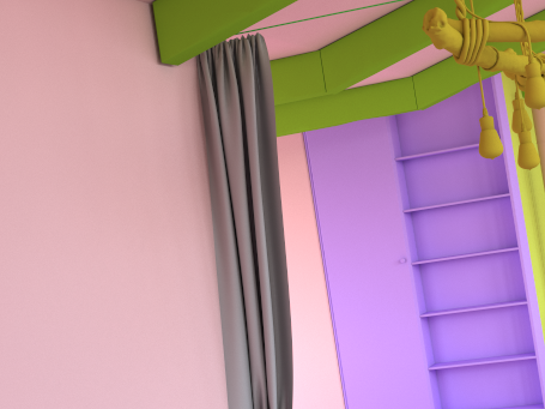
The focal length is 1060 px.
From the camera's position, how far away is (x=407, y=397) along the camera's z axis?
30.9 feet

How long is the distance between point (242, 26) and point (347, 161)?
16.1ft

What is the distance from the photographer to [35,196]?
3.88m

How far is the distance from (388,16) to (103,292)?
3.05 m

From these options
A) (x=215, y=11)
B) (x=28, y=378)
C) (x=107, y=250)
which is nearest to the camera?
(x=28, y=378)

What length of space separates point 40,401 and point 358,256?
6039 millimetres

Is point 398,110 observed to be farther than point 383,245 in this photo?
No

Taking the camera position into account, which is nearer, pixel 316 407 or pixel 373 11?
pixel 373 11

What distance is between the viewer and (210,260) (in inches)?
196

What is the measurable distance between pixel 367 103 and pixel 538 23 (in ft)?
15.4

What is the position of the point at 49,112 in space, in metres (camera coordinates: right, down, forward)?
(-0.82, -0.34, 4.03)

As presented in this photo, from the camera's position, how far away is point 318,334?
9.78 meters

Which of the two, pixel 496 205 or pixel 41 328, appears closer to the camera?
pixel 41 328

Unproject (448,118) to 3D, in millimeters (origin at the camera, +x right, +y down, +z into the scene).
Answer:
(1582, -776, 9439)

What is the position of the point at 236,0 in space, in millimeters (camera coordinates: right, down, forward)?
(-153, -884, 4637)

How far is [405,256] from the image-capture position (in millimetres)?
9384

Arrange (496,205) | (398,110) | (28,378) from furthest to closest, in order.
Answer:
1. (496,205)
2. (398,110)
3. (28,378)

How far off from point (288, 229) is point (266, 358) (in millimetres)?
4959

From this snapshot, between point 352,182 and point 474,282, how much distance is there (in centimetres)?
141

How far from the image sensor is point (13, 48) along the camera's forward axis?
12.8ft

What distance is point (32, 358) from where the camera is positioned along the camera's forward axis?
12.3 ft

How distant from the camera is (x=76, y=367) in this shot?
3942mm

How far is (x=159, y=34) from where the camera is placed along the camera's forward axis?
480 cm
